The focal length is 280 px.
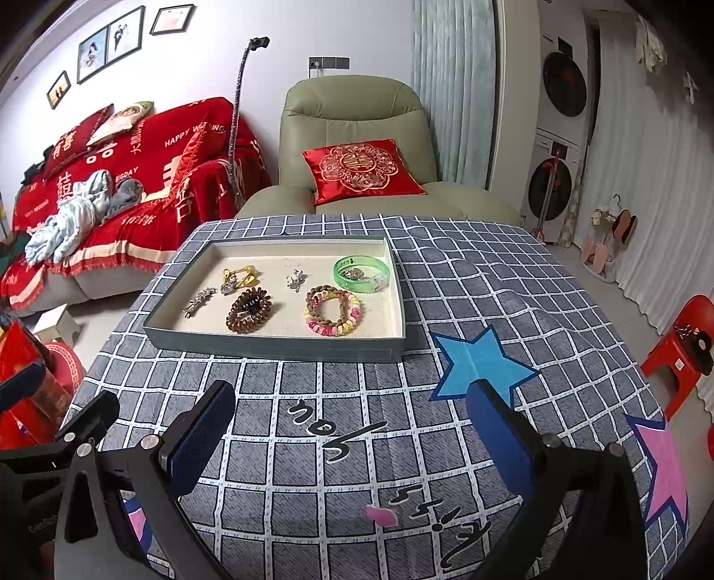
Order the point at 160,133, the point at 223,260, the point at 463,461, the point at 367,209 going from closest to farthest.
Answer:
the point at 463,461, the point at 223,260, the point at 367,209, the point at 160,133

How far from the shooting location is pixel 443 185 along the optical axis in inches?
40.32

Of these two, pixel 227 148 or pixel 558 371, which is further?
pixel 227 148

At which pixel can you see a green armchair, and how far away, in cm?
(357, 147), 102.6 cm

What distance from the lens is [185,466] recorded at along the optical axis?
0.203ft

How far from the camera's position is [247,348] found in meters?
0.254

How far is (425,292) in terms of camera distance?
13.90 inches

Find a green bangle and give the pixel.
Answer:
[362,273]

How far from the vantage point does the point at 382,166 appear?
3.198 feet

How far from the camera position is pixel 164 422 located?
19.8cm

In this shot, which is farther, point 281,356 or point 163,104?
point 163,104

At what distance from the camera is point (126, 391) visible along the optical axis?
0.219 m

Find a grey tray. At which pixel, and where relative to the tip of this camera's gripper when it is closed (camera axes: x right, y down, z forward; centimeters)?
[277, 346], offset (-6.9, 0.2, 12.0)

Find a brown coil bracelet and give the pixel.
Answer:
(248, 310)

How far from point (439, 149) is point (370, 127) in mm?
393

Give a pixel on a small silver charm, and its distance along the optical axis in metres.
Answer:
(296, 279), 0.358 metres

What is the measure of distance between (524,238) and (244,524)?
2.198 feet

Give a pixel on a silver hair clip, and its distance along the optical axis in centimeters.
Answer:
[199, 301], 32.3 centimeters

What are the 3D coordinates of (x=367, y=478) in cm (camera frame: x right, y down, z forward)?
(1.3, 13.0, 17.6)

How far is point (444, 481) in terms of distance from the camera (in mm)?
169

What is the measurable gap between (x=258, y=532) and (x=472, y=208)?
0.986 metres

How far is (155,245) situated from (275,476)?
107.3 centimetres

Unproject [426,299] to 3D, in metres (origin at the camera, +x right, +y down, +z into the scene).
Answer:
(0.097, -0.007, 0.340)
